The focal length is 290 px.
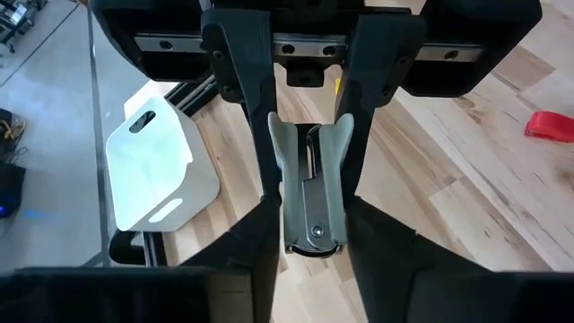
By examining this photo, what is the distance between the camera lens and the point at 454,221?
289 millimetres

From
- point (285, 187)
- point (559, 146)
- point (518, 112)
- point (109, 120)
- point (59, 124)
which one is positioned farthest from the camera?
point (59, 124)

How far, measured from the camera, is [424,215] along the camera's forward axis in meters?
0.30

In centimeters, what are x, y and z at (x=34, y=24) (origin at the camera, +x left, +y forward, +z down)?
(355.5, 402.1, -194.6)

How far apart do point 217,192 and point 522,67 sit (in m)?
0.41

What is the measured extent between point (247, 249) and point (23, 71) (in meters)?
5.18

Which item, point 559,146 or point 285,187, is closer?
point 285,187

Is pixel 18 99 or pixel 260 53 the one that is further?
pixel 18 99

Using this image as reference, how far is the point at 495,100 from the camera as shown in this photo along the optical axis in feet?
1.01

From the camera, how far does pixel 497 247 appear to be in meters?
0.27

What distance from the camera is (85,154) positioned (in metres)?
2.38

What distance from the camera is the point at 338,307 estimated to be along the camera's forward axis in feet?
1.02

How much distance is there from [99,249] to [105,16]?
7.217 ft

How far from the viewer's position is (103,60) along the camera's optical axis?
2831 mm

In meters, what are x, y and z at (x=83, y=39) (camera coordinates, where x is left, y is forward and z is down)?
(2.320, 3.247, -1.413)

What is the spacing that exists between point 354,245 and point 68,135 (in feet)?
10.69

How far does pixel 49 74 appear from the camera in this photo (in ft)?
10.96

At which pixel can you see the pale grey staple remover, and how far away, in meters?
(312,194), 0.102 meters
